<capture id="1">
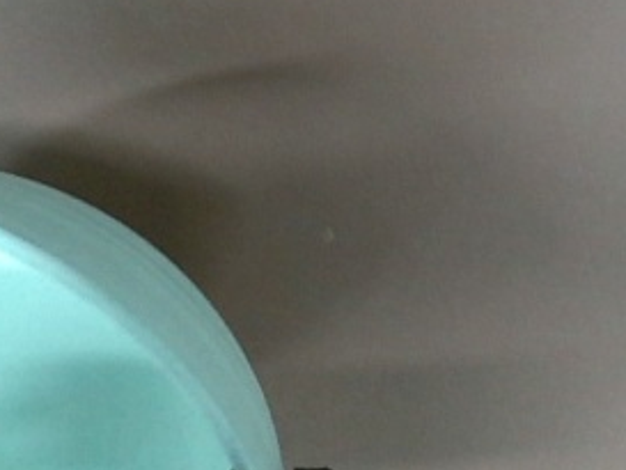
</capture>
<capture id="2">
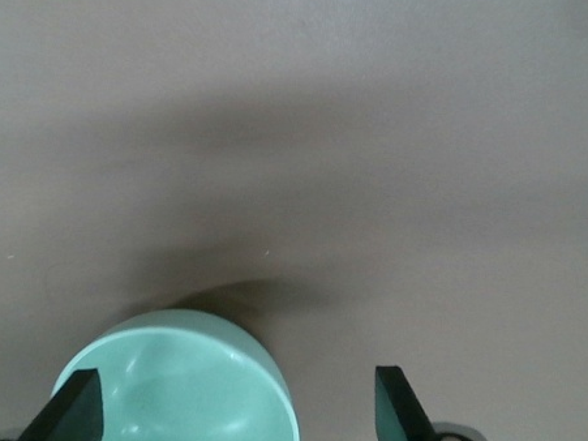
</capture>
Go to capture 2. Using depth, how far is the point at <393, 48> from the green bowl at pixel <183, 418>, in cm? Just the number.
25.1

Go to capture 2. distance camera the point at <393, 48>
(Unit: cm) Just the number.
24.6

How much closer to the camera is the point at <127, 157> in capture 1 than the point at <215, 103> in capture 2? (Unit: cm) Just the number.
7.3

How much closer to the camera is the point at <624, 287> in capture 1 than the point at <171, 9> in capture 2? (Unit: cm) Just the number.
5.8

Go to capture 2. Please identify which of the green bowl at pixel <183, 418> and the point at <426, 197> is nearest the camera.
point at <426, 197>

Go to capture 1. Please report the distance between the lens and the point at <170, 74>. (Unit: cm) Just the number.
17.7

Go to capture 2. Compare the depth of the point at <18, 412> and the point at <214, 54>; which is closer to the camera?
point at <214, 54>

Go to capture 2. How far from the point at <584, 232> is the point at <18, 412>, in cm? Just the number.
36.8

